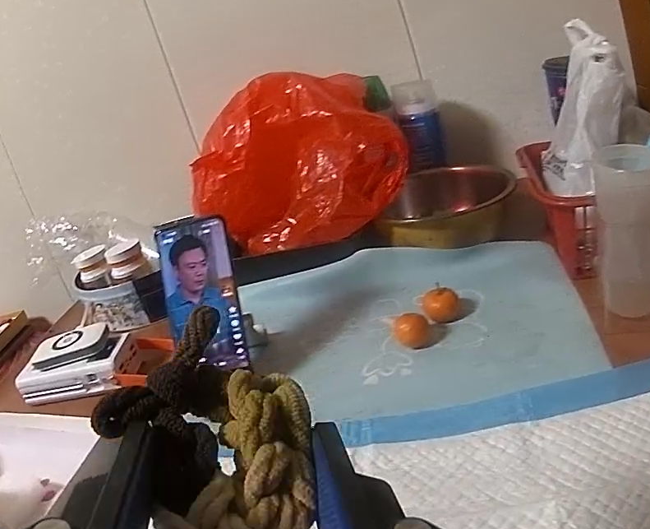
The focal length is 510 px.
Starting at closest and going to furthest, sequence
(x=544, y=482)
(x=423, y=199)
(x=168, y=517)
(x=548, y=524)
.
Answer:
(x=168, y=517)
(x=548, y=524)
(x=544, y=482)
(x=423, y=199)

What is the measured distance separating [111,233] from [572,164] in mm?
687

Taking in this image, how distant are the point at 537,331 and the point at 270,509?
400 millimetres

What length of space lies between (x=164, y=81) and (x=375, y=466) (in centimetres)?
70.5

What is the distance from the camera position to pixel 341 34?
2.447 feet

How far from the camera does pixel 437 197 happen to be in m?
0.679

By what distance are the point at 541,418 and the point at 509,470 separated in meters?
0.053

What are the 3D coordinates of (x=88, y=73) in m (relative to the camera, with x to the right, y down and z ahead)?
(-0.405, -0.350, 0.787)

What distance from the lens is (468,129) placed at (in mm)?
793

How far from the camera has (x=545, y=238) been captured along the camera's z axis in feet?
1.917

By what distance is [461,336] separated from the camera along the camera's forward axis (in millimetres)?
466

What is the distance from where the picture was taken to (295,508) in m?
0.100

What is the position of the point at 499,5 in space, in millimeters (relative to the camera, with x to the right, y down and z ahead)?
(294, -411, 703)

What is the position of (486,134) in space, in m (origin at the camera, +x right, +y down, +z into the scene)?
(0.271, -0.214, 0.793)

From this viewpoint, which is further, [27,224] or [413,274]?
[27,224]

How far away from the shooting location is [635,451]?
28.5 cm

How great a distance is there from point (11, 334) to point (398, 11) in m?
0.984

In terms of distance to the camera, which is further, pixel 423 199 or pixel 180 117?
pixel 180 117

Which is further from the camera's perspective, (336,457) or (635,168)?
(635,168)

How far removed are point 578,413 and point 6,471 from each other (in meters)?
0.529

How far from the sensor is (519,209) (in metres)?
0.664

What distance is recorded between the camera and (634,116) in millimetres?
476

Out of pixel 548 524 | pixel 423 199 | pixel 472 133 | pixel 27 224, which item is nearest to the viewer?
pixel 548 524
